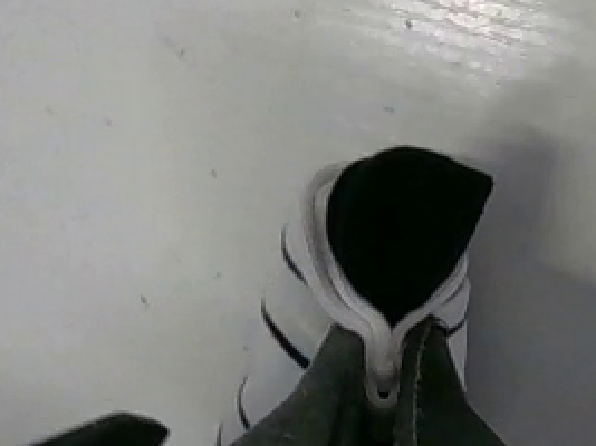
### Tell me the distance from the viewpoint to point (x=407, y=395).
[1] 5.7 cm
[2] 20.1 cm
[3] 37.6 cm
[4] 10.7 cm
4

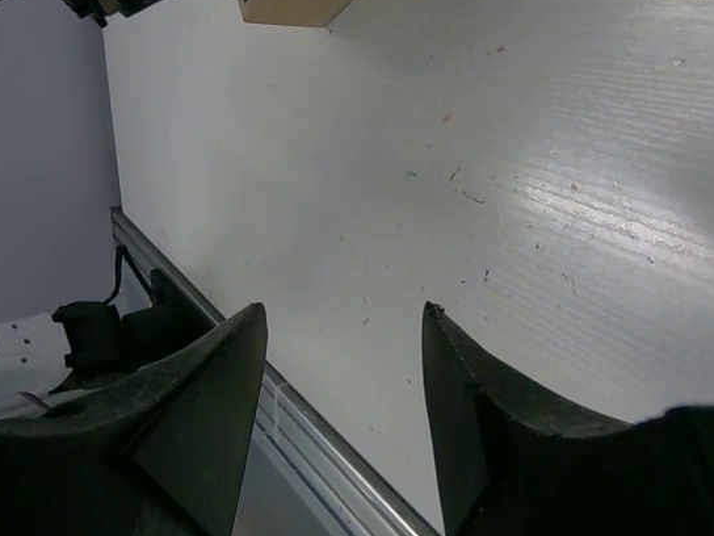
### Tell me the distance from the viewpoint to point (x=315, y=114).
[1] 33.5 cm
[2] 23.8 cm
1

